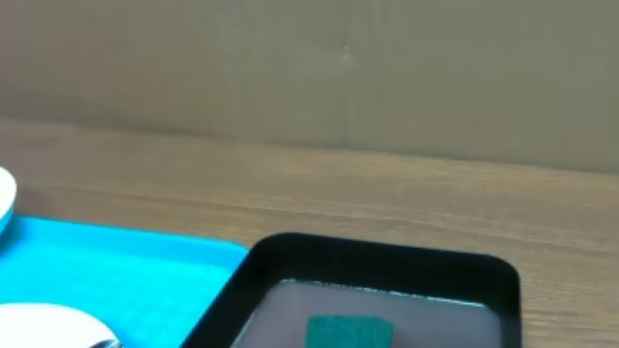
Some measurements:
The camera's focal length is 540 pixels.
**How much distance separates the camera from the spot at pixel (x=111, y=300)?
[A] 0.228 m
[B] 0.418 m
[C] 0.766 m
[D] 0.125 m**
B

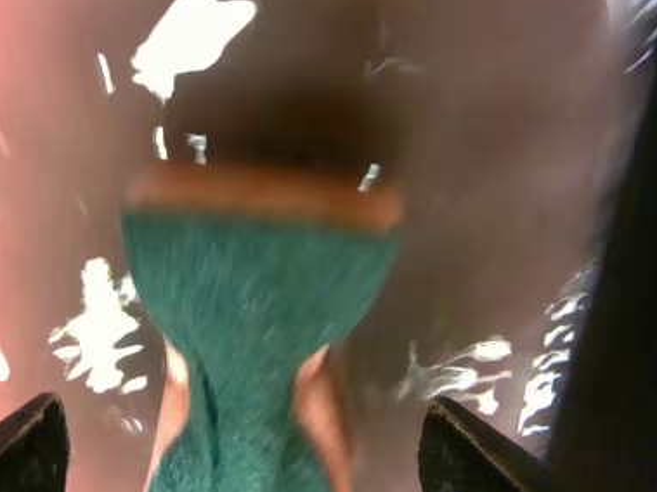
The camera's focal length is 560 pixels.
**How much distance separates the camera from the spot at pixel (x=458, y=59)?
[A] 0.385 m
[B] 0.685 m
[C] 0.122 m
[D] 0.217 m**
C

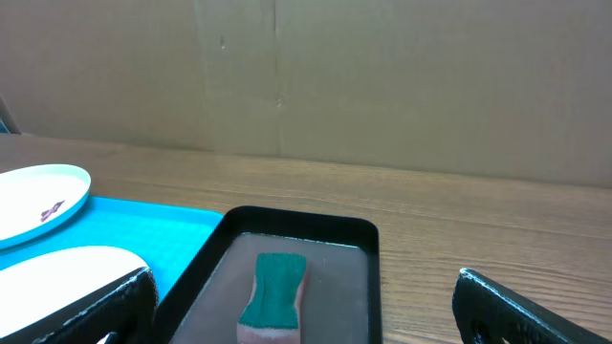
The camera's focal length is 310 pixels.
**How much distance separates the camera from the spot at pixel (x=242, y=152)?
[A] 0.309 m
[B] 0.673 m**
B

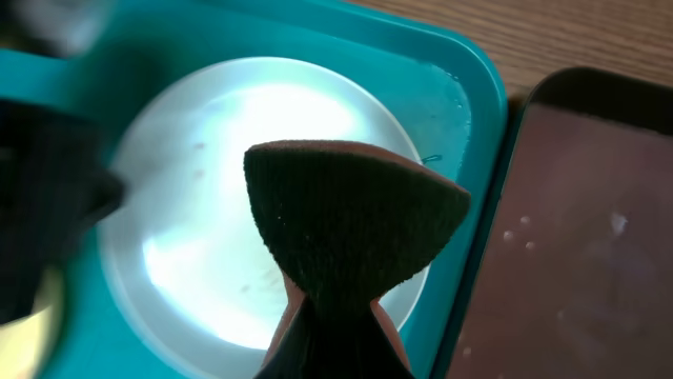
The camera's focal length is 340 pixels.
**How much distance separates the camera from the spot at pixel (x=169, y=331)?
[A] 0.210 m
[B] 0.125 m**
A

